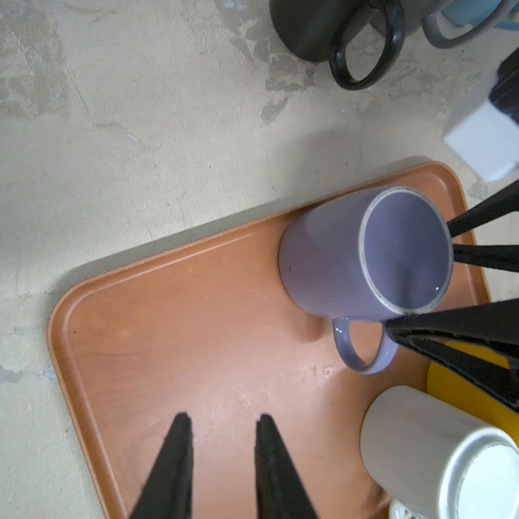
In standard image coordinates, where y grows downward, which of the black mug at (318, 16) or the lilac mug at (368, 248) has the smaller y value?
the black mug

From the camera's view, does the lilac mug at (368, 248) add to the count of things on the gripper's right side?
yes

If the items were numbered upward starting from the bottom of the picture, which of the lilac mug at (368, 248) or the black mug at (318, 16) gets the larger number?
the black mug

